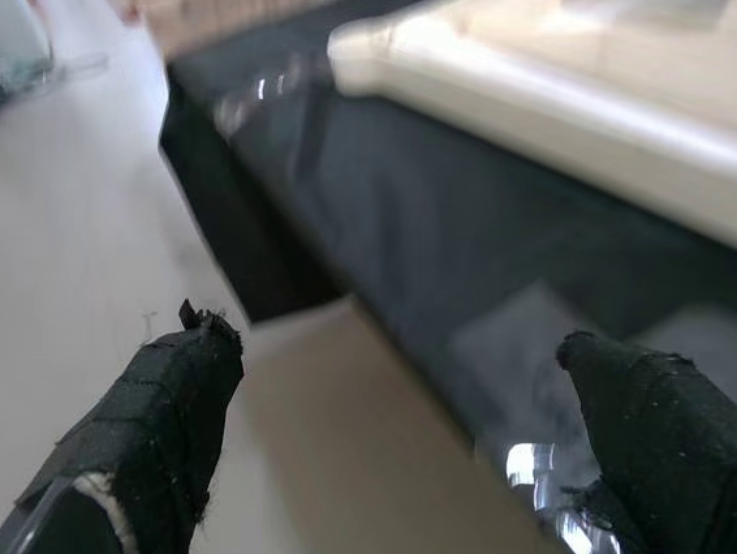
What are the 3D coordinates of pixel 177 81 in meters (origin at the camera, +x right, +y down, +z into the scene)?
(-0.212, -0.217, 0.594)

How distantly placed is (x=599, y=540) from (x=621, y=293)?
18.4 centimetres

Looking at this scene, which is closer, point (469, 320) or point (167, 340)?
point (167, 340)

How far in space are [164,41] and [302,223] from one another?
2.313 ft

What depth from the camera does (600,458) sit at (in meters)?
0.091

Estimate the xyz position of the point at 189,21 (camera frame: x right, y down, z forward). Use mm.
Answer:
(-294, -419, 876)

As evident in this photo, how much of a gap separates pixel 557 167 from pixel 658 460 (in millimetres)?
268

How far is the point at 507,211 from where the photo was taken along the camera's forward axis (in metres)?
0.300

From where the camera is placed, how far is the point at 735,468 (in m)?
0.061

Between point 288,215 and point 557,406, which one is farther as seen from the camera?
point 288,215

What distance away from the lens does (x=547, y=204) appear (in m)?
0.298

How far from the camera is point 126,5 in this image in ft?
2.809

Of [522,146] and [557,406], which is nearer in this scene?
[557,406]

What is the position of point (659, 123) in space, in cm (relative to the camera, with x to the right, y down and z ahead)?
(14.8, -7.8, 26.9)

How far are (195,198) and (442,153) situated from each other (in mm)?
509

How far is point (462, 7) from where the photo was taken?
0.469 m

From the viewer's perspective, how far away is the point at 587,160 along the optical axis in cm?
29.6

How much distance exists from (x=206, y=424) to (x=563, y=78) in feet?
1.012

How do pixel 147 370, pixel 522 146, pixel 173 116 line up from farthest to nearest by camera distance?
pixel 173 116
pixel 522 146
pixel 147 370

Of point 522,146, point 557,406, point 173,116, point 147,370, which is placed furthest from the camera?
point 173,116

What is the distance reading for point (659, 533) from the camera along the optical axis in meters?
0.074

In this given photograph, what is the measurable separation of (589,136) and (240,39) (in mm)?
465

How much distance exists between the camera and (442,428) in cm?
22.6
